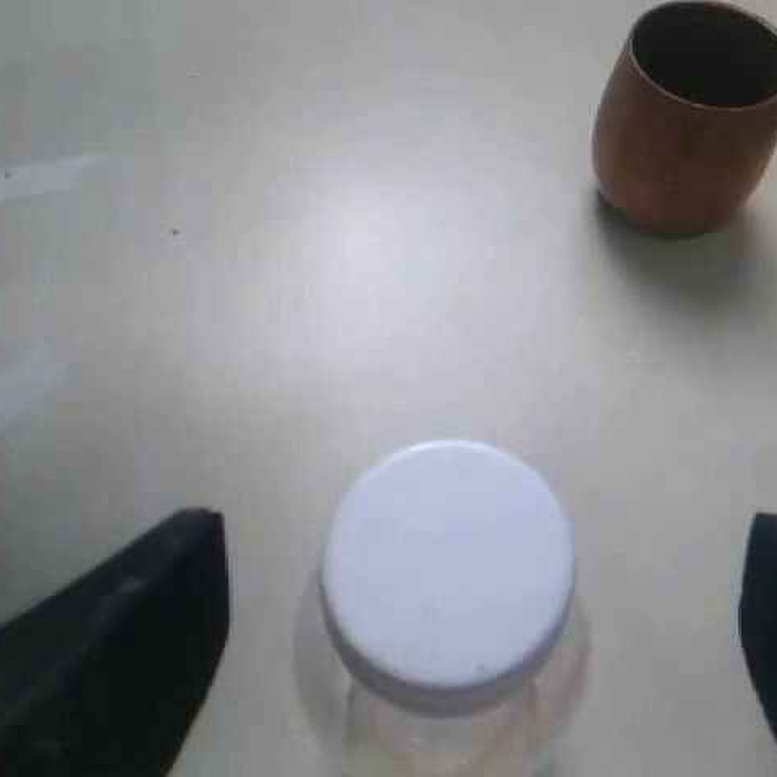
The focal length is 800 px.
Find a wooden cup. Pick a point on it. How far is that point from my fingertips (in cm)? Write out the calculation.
Where the fingertips would meet: pixel (491, 566), depth ≈ 12.0 cm
Wooden cup: pixel (700, 89), depth ≈ 34.3 cm
Ahead = object depth - fingertip depth = 34.3 - 12.0 = 22.3 cm
Right of the fingertips ≈ 8.8 cm
Down from the fingertips ≈ -14.5 cm
Distance = √(ahead² + right² + down²) = √(22.3² + 8.8² + (-14.5)²) = 28.0 cm
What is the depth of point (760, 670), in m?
0.114
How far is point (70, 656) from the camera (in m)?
0.077
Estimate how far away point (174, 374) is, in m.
0.306
